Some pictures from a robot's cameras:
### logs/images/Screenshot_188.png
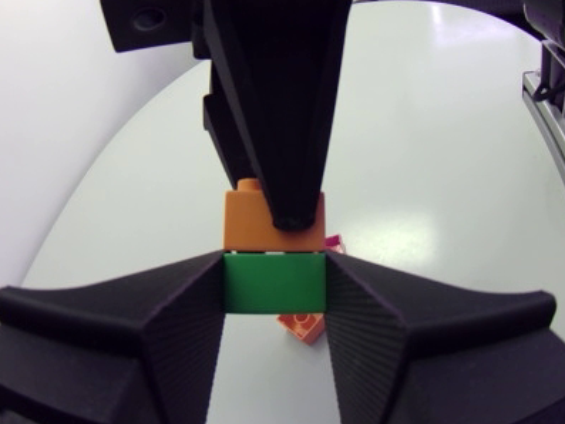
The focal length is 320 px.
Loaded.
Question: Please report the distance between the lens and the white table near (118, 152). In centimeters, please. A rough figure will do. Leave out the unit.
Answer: 66

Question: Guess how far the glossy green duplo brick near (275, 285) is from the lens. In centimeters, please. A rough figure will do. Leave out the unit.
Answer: 10

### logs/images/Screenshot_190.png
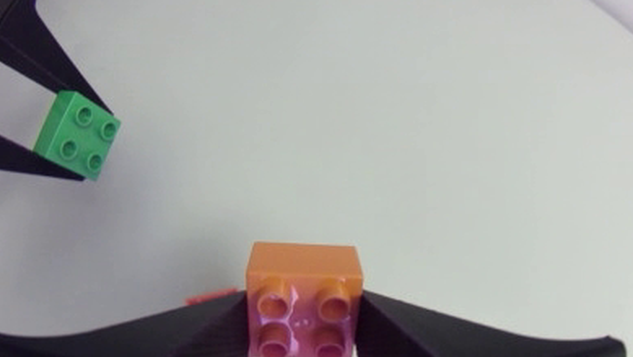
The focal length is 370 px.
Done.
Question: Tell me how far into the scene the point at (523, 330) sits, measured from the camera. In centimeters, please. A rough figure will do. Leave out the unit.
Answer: 20

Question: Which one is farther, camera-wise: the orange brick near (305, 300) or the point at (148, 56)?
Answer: point at (148, 56)

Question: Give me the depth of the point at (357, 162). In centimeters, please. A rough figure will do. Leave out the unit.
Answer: 25

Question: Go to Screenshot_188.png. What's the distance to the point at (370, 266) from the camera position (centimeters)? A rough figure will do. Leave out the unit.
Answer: 9

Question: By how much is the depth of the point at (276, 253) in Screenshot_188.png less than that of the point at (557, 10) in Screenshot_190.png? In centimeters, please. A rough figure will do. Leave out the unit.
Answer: 26

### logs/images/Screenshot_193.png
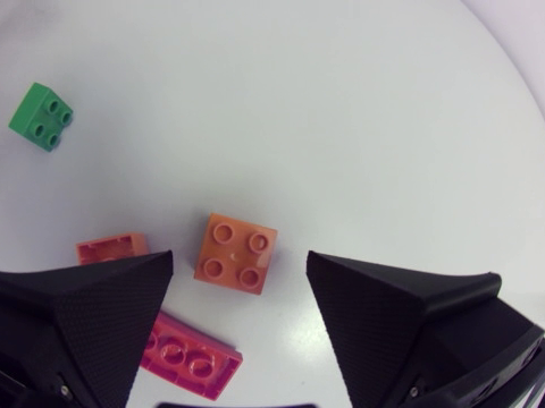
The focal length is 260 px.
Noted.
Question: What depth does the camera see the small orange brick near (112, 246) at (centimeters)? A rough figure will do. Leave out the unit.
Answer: 10

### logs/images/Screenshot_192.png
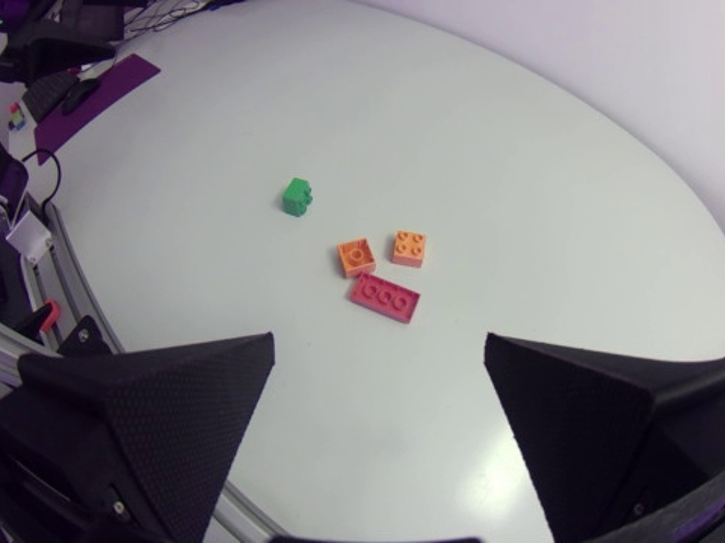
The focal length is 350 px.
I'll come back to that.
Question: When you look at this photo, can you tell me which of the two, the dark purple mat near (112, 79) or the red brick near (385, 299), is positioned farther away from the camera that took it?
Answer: dark purple mat

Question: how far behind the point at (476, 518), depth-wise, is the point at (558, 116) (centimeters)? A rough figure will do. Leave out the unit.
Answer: 27

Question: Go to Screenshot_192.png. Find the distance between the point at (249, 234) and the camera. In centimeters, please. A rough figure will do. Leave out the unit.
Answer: 38

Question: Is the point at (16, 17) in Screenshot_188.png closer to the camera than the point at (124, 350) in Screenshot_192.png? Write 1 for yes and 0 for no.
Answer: 0

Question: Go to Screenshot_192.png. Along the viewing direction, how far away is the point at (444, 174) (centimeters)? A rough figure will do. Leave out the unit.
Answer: 43

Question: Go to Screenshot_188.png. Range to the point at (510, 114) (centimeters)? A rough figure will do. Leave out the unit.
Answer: 30

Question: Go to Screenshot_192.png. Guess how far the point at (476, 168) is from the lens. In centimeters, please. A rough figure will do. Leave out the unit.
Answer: 44

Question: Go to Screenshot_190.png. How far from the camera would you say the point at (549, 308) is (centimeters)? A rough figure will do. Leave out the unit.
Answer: 20

